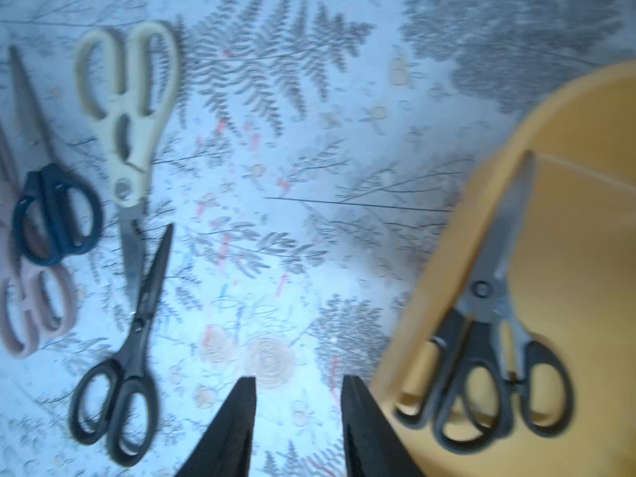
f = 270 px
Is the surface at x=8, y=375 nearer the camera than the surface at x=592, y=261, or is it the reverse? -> the surface at x=592, y=261
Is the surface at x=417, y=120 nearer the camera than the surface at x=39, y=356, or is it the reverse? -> the surface at x=417, y=120
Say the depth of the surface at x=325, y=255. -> 0.183m
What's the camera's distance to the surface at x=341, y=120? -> 0.179m
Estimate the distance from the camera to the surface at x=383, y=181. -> 0.178m
